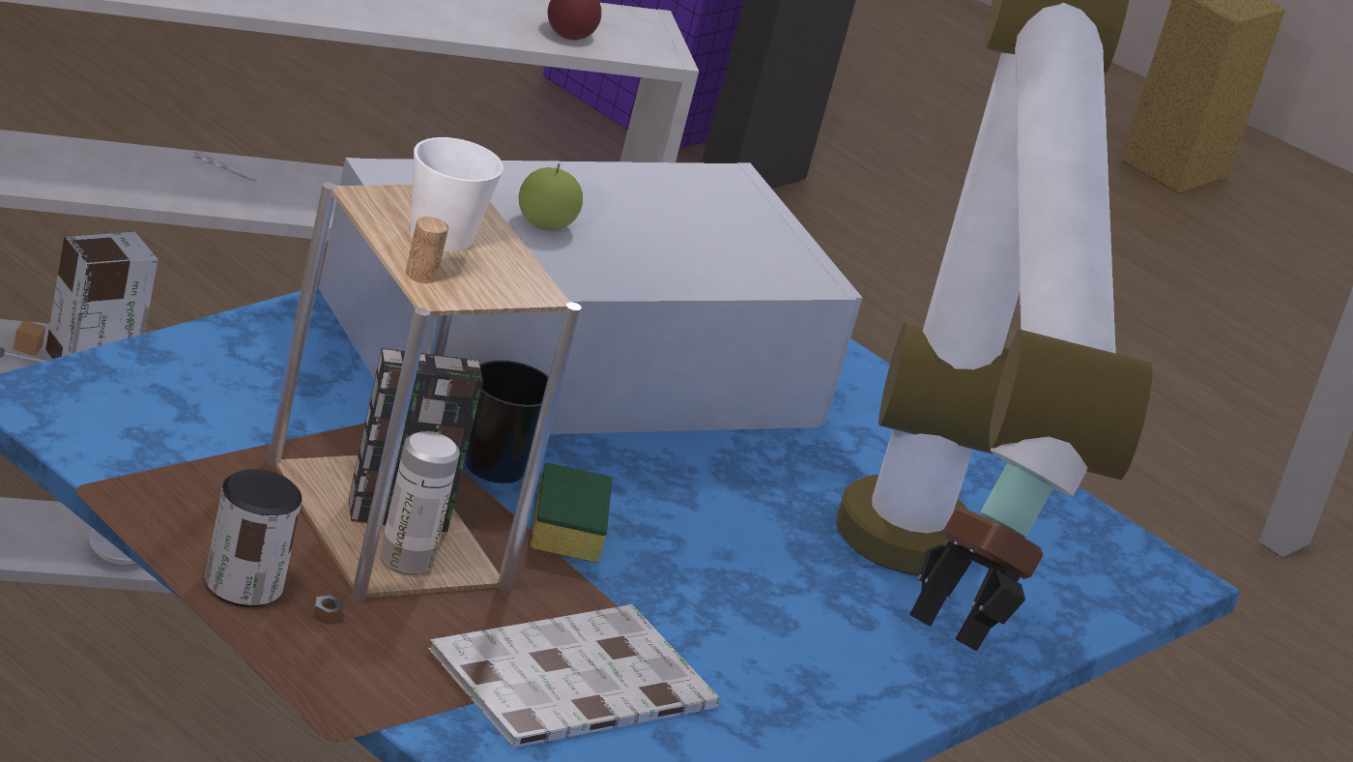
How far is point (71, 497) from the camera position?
3.415 metres

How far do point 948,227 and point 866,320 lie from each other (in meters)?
0.435

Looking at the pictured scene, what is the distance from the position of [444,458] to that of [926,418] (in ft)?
1.694

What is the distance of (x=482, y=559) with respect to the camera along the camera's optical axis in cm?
345.2

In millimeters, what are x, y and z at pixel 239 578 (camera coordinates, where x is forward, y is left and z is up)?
(3278, 404, -182)

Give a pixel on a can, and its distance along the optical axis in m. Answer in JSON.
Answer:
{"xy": [252, 538], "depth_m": 3.256}

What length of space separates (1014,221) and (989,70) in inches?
129.43

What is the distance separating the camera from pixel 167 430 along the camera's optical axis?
3.532 metres

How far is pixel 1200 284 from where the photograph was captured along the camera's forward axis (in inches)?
241.75

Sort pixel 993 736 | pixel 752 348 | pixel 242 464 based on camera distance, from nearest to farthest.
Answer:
pixel 242 464, pixel 752 348, pixel 993 736

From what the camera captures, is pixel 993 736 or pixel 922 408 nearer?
pixel 922 408

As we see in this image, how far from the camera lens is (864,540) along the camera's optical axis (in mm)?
3620

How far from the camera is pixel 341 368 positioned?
146.27 inches

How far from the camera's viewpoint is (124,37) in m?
6.005

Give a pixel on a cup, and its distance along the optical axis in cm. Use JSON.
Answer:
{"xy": [453, 186], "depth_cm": 326.5}

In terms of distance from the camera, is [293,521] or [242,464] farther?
[242,464]

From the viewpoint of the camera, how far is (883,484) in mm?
3631

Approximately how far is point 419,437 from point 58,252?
2.093 meters

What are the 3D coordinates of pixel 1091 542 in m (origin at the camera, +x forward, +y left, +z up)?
(3.764, -0.440, -0.171)
